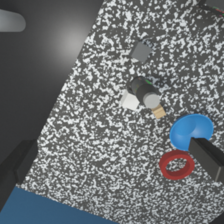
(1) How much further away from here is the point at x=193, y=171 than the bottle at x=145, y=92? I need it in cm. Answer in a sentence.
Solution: The camera's distance to the point at x=193, y=171 is greater than its distance to the bottle at x=145, y=92 by 24.3 cm.
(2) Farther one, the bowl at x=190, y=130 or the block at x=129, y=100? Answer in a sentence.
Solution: Measured from the camera, the farther of the bowl at x=190, y=130 and the block at x=129, y=100 is the bowl.
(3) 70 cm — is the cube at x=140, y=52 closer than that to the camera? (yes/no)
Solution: yes
